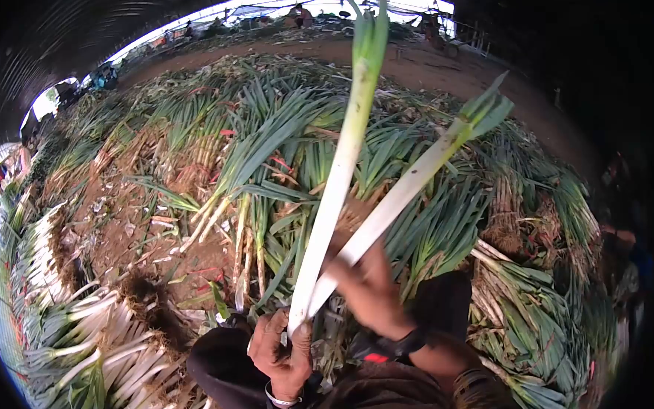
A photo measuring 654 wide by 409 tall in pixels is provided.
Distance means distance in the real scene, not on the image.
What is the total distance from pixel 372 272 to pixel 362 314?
1.75 inches

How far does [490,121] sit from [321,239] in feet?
0.969

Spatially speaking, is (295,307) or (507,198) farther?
(507,198)

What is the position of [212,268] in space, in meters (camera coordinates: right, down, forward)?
(-0.540, 0.307, 0.953)

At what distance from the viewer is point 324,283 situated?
22.0 cm

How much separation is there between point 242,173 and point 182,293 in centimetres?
64.8

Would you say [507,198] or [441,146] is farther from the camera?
[507,198]

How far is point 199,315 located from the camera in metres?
0.794

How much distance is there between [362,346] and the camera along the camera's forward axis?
0.770 ft

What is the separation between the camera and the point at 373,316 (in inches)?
8.04

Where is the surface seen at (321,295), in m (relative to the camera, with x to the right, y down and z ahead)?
(-0.005, 0.094, 0.222)

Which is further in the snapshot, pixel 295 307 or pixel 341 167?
pixel 295 307

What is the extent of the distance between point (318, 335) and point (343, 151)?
674mm

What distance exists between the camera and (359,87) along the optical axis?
180mm

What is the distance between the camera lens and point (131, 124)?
1973mm

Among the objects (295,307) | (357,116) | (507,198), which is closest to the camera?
(357,116)

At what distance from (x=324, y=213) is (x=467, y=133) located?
0.203 metres

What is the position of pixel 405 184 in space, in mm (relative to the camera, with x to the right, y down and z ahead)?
(79, -20, 218)

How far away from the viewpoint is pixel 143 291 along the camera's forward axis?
81.4cm

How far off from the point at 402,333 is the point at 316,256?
0.135 m

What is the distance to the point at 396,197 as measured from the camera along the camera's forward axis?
0.716ft

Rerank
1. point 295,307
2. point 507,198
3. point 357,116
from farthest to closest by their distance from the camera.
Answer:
point 507,198 > point 295,307 > point 357,116

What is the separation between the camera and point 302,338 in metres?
0.211
